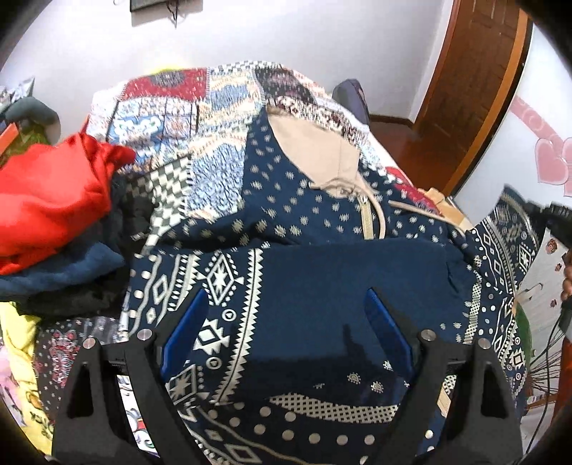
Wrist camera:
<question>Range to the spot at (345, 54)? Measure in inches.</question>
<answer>Close to 44.2 inches.</answer>
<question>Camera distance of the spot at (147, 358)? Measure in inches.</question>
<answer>2.2 inches.</answer>
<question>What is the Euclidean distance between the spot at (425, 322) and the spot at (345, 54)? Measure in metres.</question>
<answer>About 1.648 metres, straight-line.</answer>
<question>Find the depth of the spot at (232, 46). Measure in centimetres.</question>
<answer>91.9 centimetres, roughly.</answer>
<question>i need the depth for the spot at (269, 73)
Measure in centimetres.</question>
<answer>It's about 54.2 centimetres away.</answer>
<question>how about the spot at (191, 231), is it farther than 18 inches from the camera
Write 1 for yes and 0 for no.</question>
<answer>0</answer>
